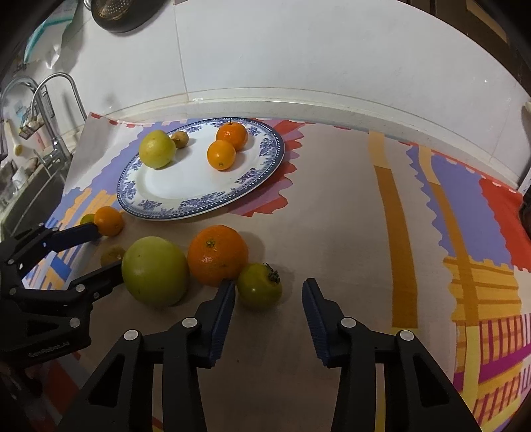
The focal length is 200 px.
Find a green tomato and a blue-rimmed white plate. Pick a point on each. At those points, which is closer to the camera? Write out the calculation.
Green tomato: at (259, 285), depth ≈ 11.5 cm
Blue-rimmed white plate: at (186, 185), depth ≈ 20.8 cm
Compare the depths: 11.5 < 20.8
Answer: green tomato
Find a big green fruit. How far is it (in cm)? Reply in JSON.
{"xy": [155, 271], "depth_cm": 10.6}
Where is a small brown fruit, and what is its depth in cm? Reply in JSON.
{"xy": [180, 139], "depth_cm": 24.9}
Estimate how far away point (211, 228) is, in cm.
13.1
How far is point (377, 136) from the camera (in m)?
0.251
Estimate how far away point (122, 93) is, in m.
0.291
